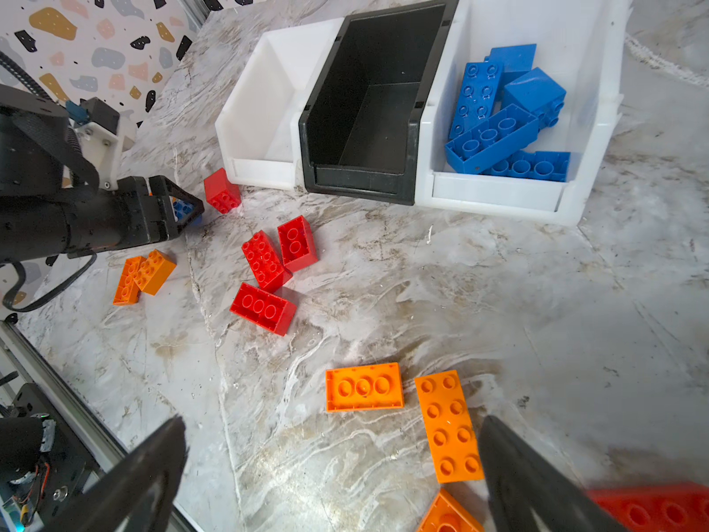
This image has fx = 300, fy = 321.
### If this photo were flipped top to bottom, which half would the white bin at pixel (576, 30) appear in, left or right?
right

### From the wrist camera's view, which side of the red lego at pixel (257, 305) faces toward the gripper: left or right?
right

